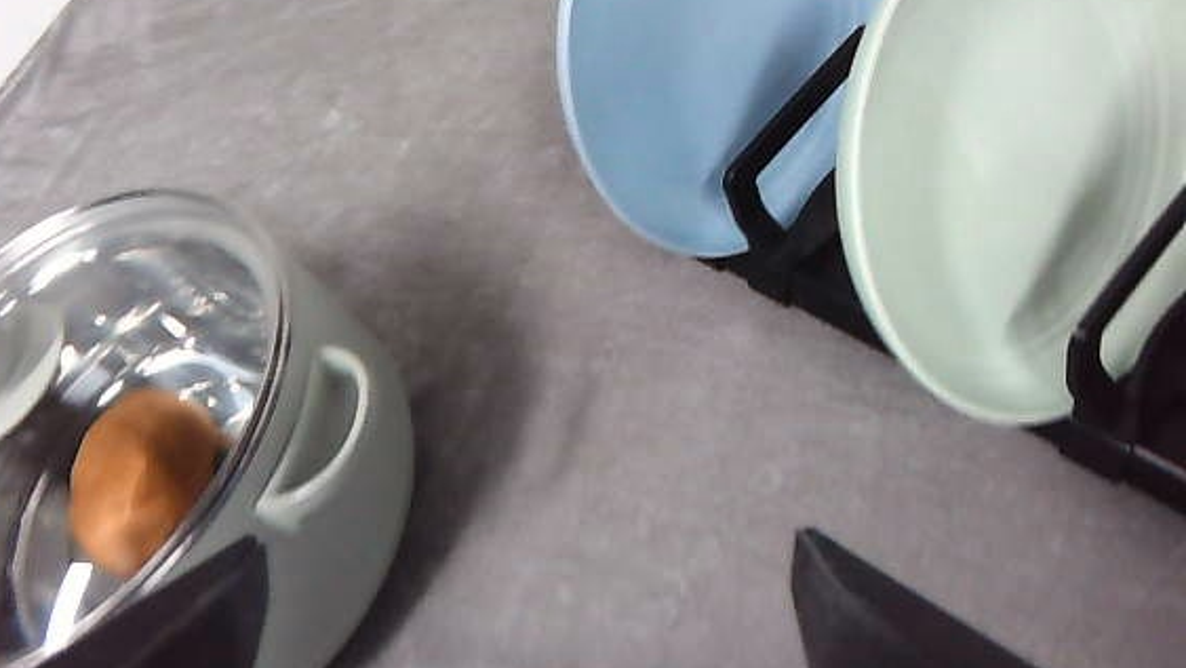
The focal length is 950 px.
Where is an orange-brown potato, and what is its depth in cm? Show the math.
Position in the image: (148, 454)
Edges: (83, 549), (185, 402)
Apparent size = sqrt((185 - 83)^2 + (549 - 402)^2) = 179 px
True size: about 8.0 cm
Distance from the camera = focal length * true size / apparent size = 950 * 8.0 / 179 = 42.5 cm
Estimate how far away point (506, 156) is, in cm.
60.9
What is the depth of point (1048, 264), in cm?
38.5
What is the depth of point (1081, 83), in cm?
37.8
